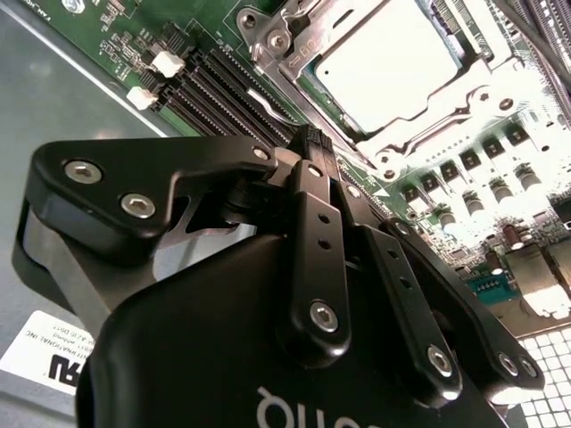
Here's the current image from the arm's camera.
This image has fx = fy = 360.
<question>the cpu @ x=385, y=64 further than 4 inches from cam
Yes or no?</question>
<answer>Yes</answer>
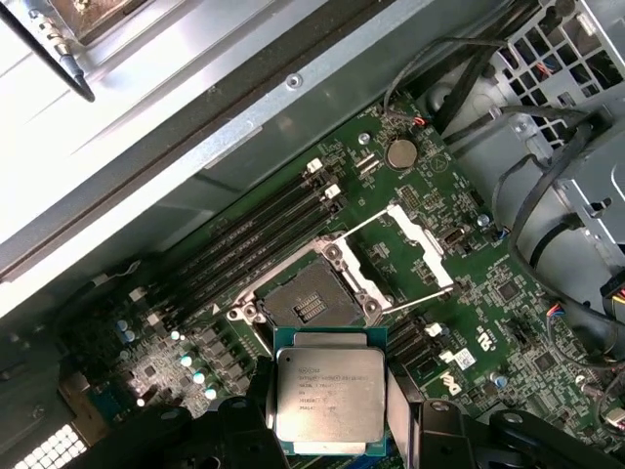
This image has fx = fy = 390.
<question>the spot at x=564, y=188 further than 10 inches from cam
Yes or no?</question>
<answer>No</answer>
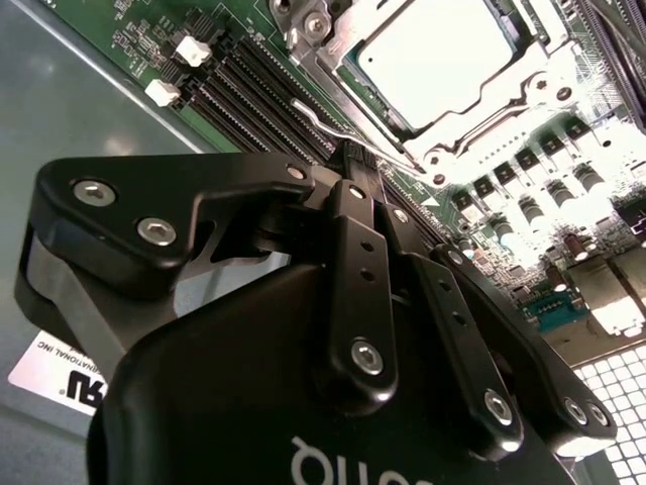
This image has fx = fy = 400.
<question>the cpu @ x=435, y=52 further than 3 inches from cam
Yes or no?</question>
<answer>Yes</answer>
